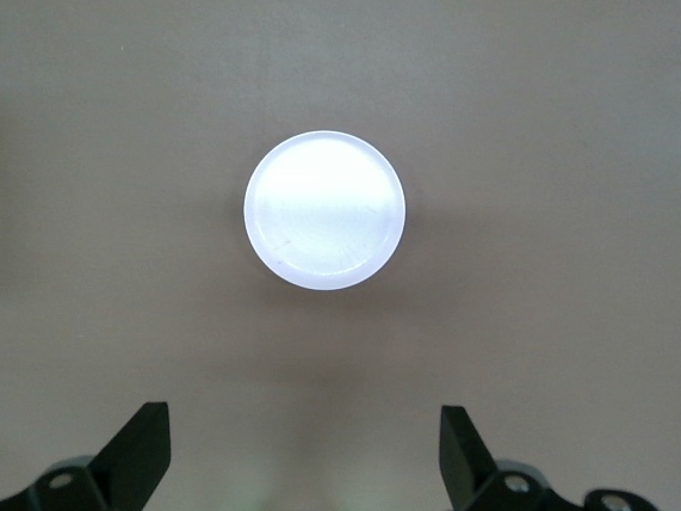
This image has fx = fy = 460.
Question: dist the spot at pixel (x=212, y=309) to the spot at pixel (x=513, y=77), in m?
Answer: 0.442 metres

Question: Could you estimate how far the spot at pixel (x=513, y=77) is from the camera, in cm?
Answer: 50.7 centimetres

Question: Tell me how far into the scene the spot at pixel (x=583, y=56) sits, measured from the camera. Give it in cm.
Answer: 50.2 centimetres

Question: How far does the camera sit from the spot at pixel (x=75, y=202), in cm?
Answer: 53.2 centimetres

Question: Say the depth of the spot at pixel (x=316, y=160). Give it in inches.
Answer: 20.4 inches

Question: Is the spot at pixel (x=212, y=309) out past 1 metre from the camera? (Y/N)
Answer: N

